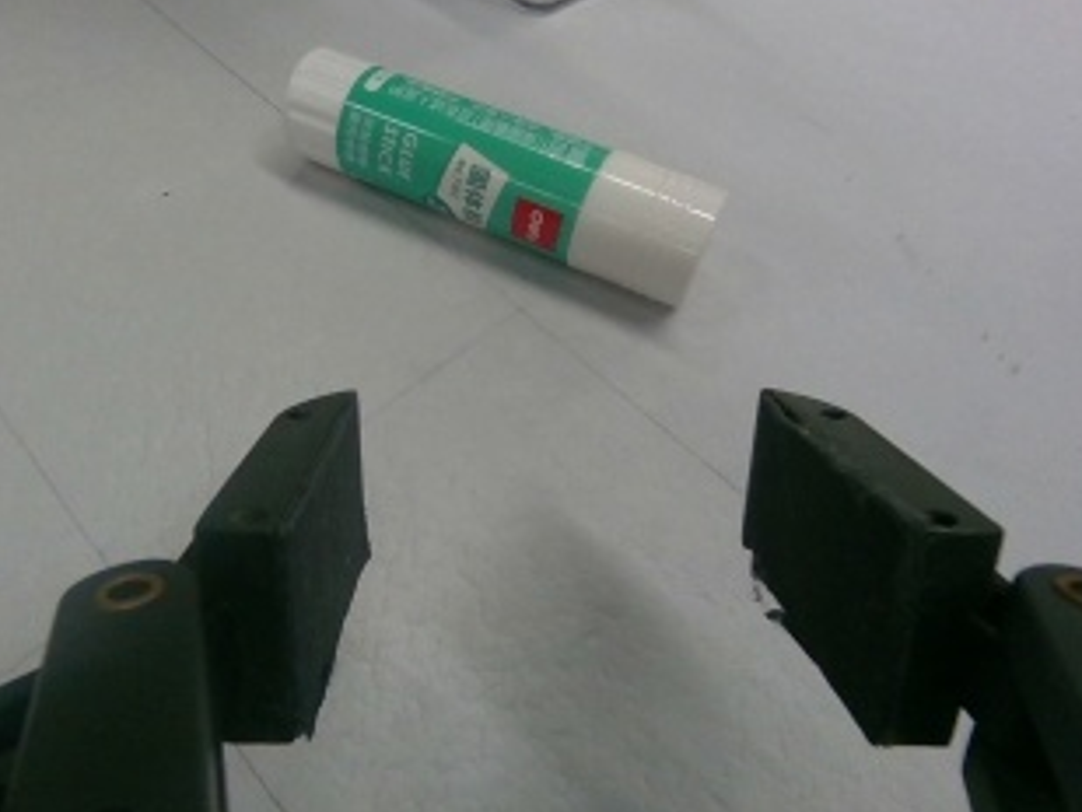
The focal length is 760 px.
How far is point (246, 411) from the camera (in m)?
0.145
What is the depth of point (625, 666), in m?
0.124
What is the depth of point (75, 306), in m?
0.156
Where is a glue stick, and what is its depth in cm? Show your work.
Location: (569, 197)
Opposite edges: (287, 88), (702, 250)
Apparent span = sqrt((702 - 287)^2 + (250 - 88)^2) = 445 px
True span ≈ 9.5 cm
Distance from the camera = focal length * true span / apparent span = 760 * 9.5 / 445 = 16.2 cm
